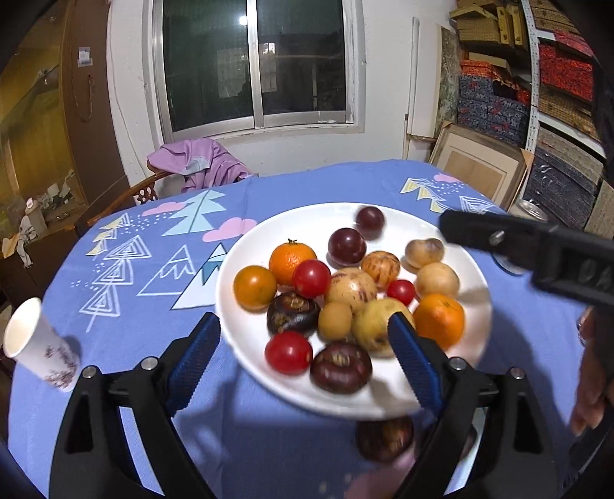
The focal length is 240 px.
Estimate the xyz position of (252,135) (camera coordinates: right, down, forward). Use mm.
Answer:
(-269, -620, 1114)

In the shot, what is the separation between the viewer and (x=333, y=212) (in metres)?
0.300

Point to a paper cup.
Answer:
[38,346]

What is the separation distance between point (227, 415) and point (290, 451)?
2.06 inches

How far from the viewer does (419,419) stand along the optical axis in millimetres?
121

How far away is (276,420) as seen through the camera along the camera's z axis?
0.135 m

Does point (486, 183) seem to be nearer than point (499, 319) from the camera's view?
No

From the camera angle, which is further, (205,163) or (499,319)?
(205,163)

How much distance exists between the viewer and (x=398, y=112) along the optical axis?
114.9cm

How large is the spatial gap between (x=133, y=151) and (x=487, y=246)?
1.440m

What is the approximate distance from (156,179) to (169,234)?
2.478ft

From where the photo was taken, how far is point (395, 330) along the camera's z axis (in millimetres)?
102

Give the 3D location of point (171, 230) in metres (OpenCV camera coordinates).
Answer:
(-0.208, -0.036, 0.331)

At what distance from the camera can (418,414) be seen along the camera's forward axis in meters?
0.124

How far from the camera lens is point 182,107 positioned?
1026 millimetres

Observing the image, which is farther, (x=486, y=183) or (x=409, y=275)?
(x=486, y=183)

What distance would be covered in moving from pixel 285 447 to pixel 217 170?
0.916 m

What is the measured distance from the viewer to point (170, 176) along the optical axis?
3.516 ft

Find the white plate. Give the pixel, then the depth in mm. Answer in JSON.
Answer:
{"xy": [246, 338], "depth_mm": 164}
